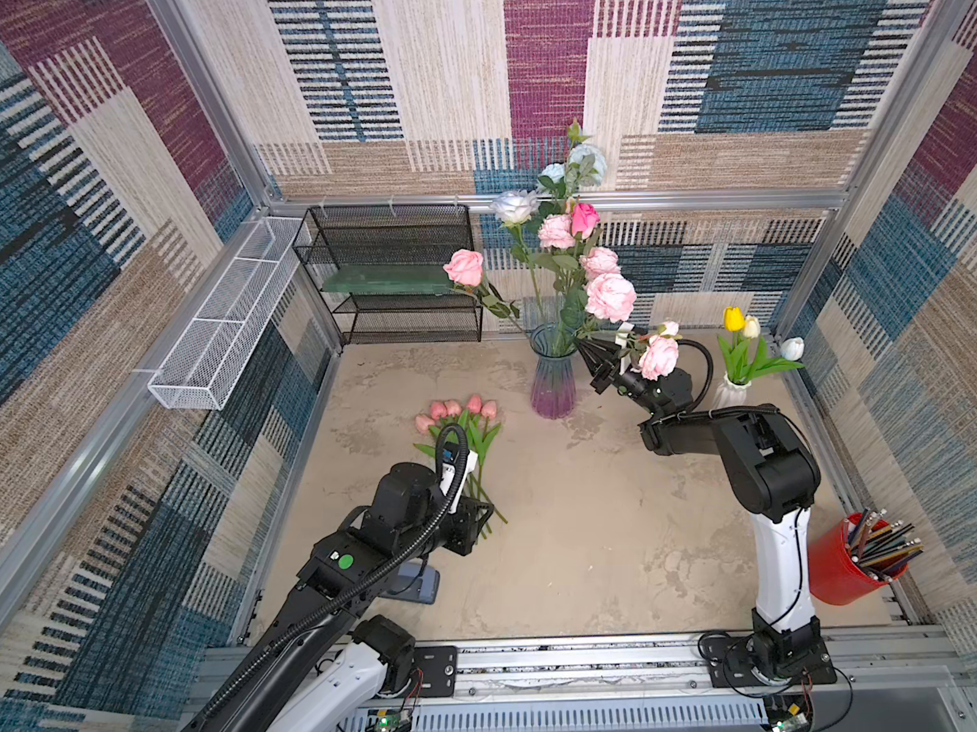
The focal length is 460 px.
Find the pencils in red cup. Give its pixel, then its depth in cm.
(879, 547), 75.5 cm
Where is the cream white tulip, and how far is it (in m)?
(751, 328), 0.832 m
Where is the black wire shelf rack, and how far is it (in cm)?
(382, 269), 108.4 cm
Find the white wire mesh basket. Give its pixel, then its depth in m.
(256, 269), 0.882 m
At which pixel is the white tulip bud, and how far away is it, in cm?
(793, 348), 78.4 cm
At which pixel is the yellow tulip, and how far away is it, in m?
(734, 320), 0.833 m
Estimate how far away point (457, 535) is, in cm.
64.2
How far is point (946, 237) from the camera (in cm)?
75.1
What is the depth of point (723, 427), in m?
0.610
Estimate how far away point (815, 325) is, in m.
1.121
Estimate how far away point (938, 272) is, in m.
0.771
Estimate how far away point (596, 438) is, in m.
1.039
